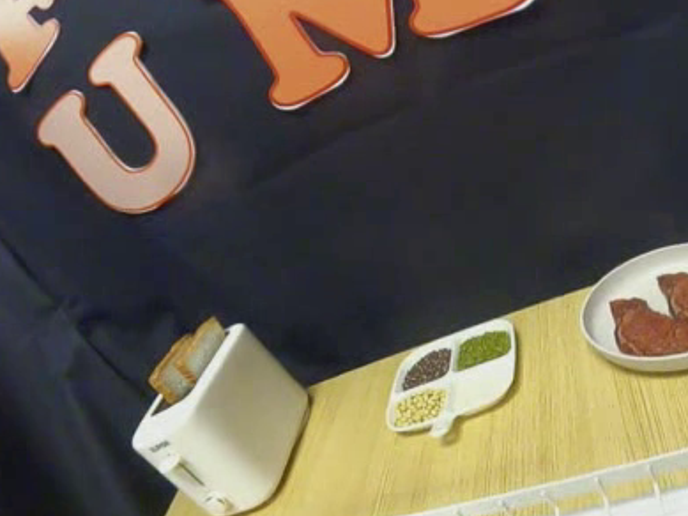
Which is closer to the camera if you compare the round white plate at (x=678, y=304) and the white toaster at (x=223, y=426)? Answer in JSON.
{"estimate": "round white plate"}
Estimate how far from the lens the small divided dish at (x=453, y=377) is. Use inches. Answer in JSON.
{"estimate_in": 23.6}
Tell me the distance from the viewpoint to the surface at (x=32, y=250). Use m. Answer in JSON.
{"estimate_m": 0.985}
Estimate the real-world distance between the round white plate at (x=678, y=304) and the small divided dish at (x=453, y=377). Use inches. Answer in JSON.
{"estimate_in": 9.9}
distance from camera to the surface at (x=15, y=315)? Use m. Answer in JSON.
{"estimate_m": 0.968}
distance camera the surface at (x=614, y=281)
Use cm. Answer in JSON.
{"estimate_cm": 58.1}
